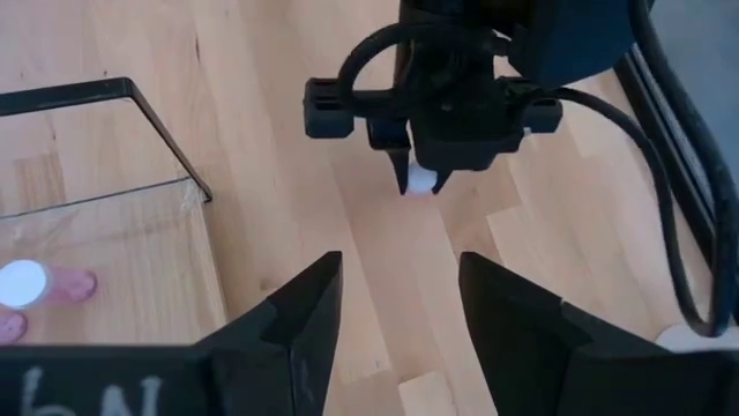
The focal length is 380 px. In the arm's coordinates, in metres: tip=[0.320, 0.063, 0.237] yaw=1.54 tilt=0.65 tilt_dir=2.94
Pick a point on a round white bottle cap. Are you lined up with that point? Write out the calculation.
Round white bottle cap: at (24, 276)
Spot straight below the gripper: (348, 300)
Error right in the picture ≈ -0.199 m
Error up in the picture ≈ 0.008 m
Picture right, in the arm's axes = (cos(yaw), sin(yaw)) = (cos(1.54), sin(1.54)) = (0.031, 1.000)
Picture up, in the arm's axes = (-sin(yaw), cos(yaw)) = (-1.000, 0.031)
Move = error right × picture right + error up × picture up = -0.199 × (0.031, 1.000) + 0.008 × (-1.000, 0.031) = (-0.014, -0.199) m
Goal = tip + move = (0.320, 0.063) + (-0.014, -0.199) = (0.306, -0.136) m
Distance to move = √((-0.014)² + (-0.199)²) = 0.199 m
Lined up (within 0.02 m)? 0.199 ≥ 0.02, so no
